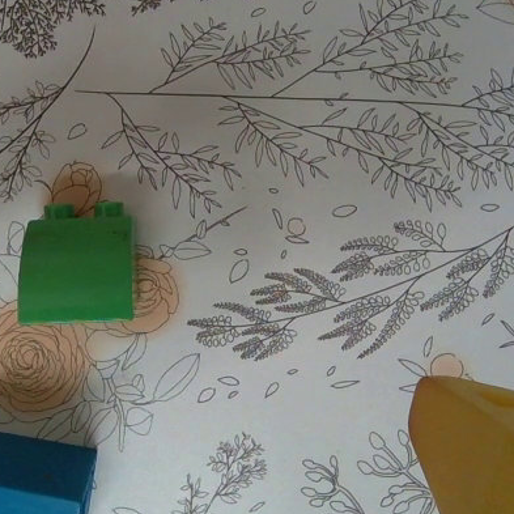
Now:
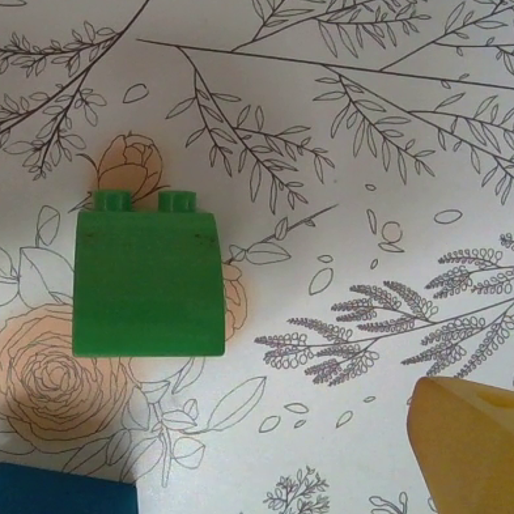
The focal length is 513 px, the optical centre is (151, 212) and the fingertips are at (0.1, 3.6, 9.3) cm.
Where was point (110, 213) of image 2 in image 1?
[52, 221]
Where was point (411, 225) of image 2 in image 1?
[312, 220]
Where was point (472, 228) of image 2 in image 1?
[367, 219]
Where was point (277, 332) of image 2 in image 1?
[206, 316]
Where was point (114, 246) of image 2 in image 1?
[51, 243]
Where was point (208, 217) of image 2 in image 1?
[126, 218]
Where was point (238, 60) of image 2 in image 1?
[155, 99]
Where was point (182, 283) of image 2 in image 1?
[100, 267]
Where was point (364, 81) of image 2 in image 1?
[259, 106]
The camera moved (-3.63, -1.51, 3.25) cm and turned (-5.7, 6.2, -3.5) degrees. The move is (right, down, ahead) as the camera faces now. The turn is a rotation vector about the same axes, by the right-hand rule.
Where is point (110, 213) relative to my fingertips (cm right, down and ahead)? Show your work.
Same point in image 1: (52, 221)
Lens distortion: small
Without the rotation = (52, 221) rotated by (5.7, -6.2, 3.5) degrees = (-6, 161)
Disparity in x = -6 − 110 = -116 px
Pixels from centre = -6 − 151 = -157 px
Depth = (focal length × move right − pixels from centre × move ahead) ÷ disparity = (513 × (-3.63) − (-157) × 3.25) ÷ (-116) = (-1862.19 − (-510.25)) ÷ (-116) = -1351.94 ÷ (-116) = 11.7 cm
Right of the camera = (x − centre x) × depth ÷ focal length = (110 − 151) × 11.7 ÷ 513 = -0.9 cm
Down from the camera = (y − centre y) × depth ÷ focal length = (213 − 212) × 11.7 ÷ 513 = 0.0 cm
From the fingertips = (right, down, depth) − fingertips = (-0.9, 0.0, 11.7) − (0.1, 3.6, 9.3) = (-1.0, -3.6, 2.4) cm
Would the fingertips close on that exact spot? no
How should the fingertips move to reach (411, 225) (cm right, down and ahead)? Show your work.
Same point in image 1: (312, 220)
Lens distortion: small
Without the rotation = (312, 220) rotated by (5.7, -6.2, 3.5) degrees = (254, 177)
Disparity in x = 254 − 411 = -157 px
Pixels from centre = 254 − 151 = 103 px
Depth = (focal length × move right − pixels from centre × move ahead) ÷ disparity = (513 × (-3.63) − 103 × 3.25) ÷ (-157) = (-1862.19 − 334.75) ÷ (-157) = -2196.94 ÷ (-157) = 14.0 cm
Right of the camera = (x − centre x) × depth ÷ focal length = (411 − 151) × 14.0 ÷ 513 = 7.1 cm
Down from the camera = (y − centre y) × depth ÷ focal length = (225 − 212) × 14.0 ÷ 513 = 0.4 cm
From the fingertips = (right, down, depth) − fingertips = (7.1, 0.4, 14.0) − (0.1, 3.6, 9.3) = (7.0, -3.2, 4.7) cm
Would the fingertips close on that exact spot? no
